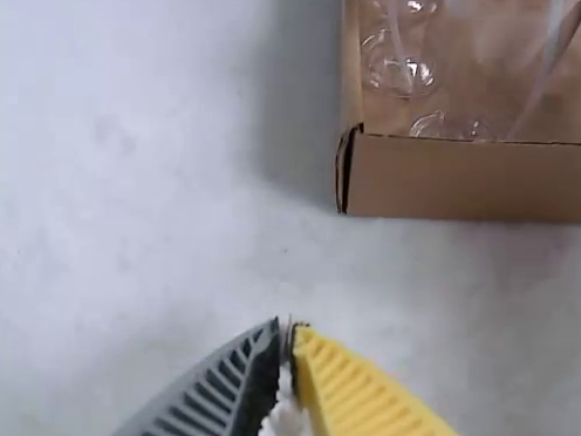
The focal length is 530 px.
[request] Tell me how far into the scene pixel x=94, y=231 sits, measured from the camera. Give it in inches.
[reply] The camera sees pixel x=94, y=231 at a depth of 8.0 inches.
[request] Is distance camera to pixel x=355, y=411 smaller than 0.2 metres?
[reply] Yes.
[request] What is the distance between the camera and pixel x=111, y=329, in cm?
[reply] The estimated depth of pixel x=111, y=329 from the camera is 18.4 centimetres.
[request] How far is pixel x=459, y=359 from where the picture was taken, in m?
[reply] The distance between the lens and pixel x=459, y=359 is 0.173 metres.
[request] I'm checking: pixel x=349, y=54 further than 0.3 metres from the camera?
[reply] No.
